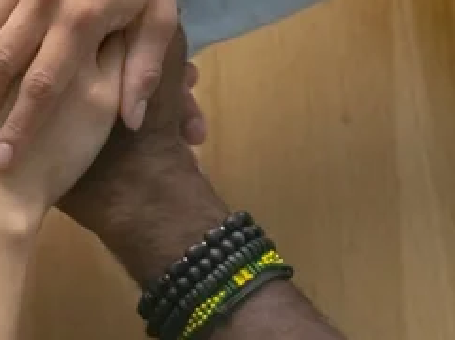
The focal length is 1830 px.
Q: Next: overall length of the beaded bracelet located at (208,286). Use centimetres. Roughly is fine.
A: Roughly 8 centimeters.
